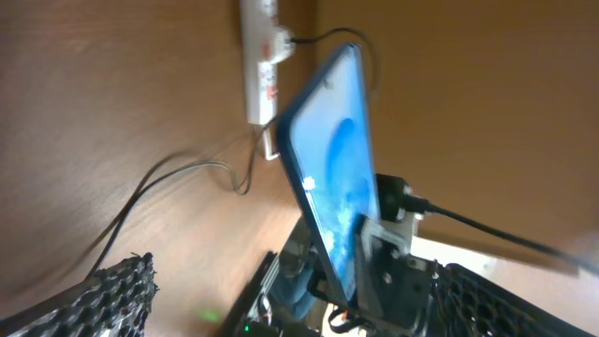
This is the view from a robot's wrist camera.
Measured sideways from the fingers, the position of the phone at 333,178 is 1.8 cm right.
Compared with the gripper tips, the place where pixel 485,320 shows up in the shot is lower.
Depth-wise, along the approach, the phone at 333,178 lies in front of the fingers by 6.5 cm.
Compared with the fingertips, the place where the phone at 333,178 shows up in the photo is higher.
